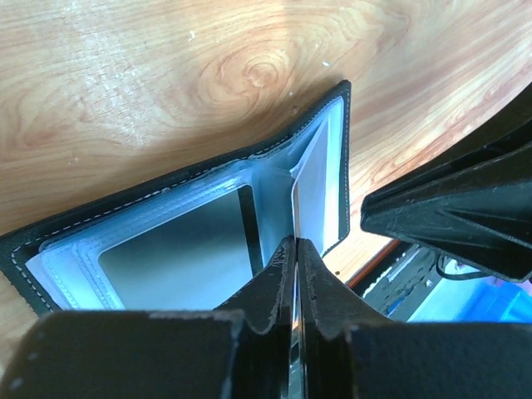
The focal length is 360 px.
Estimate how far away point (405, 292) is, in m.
0.37
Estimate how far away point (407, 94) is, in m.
0.23
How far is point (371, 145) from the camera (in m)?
0.23
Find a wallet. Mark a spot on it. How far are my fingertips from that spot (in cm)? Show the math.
Where the fingertips would meet: at (296, 245), depth ≈ 14.9 cm
Wallet: at (157, 248), depth ≈ 13.1 cm
Forward = object depth - fingertip depth = 13.1 - 14.9 = -1.8 cm
Right of the fingertips ≈ -5.1 cm
Down from the fingertips ≈ -0.1 cm
Straight-line distance = sqrt(forward^2 + right^2 + down^2) = sqrt((-1.8)^2 + (-5.1)^2 + (-0.1)^2) = 5.4 cm
